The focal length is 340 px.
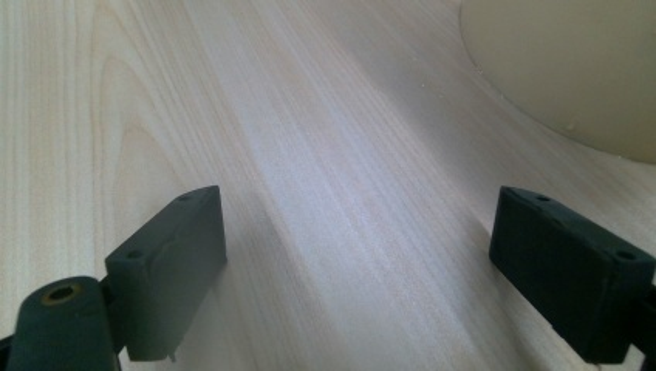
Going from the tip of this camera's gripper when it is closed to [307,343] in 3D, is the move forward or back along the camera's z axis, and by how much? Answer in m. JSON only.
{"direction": "back", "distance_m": 0.022}

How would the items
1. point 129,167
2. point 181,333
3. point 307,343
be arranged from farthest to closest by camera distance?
point 129,167 > point 307,343 > point 181,333

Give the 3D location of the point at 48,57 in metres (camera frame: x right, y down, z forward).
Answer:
(-0.121, -0.055, 0.145)

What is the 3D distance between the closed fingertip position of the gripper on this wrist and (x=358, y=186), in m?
0.006

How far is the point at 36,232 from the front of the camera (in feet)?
0.348

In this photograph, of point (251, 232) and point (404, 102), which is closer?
point (251, 232)

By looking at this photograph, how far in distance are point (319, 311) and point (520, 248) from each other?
54mm

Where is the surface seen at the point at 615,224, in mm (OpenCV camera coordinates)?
(92, 13, 106)

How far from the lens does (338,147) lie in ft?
0.398

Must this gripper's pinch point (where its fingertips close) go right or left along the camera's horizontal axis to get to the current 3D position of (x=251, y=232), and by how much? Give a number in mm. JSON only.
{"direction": "left", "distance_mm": 33}

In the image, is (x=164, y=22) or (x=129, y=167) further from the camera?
(x=164, y=22)

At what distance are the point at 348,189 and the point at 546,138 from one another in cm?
7.6

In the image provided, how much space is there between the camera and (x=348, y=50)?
146 mm

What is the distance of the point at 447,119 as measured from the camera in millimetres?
127

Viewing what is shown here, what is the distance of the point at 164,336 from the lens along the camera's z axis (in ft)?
0.197

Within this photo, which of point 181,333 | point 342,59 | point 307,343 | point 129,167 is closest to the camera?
point 181,333

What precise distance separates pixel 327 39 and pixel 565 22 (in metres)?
0.088

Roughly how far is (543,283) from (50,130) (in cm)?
16.6

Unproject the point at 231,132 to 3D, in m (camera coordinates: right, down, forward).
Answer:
(-0.036, -0.020, 0.125)

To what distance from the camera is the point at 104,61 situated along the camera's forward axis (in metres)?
0.144

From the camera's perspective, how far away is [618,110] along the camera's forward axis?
0.105m

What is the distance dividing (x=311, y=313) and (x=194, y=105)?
0.296 feet

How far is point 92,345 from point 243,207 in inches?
2.64

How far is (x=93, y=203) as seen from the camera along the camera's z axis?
0.111 m

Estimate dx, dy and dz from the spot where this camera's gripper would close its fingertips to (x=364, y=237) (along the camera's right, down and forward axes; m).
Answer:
(0.003, 0.010, -0.007)

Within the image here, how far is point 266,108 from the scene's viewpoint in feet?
0.427

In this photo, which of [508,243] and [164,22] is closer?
[508,243]
